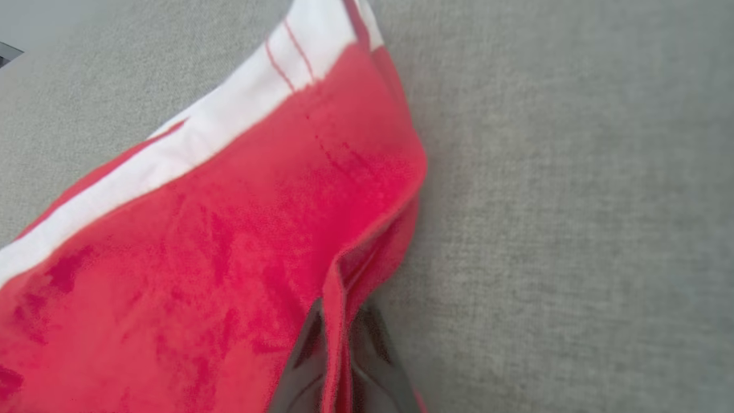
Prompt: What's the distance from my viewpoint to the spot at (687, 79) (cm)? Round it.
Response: 10 centimeters

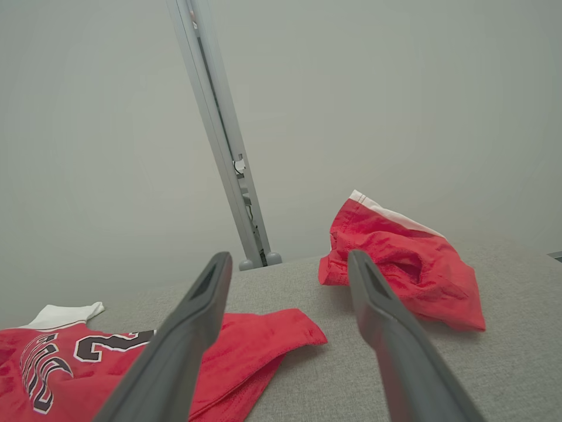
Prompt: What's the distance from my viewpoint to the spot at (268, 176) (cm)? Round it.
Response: 67 centimeters

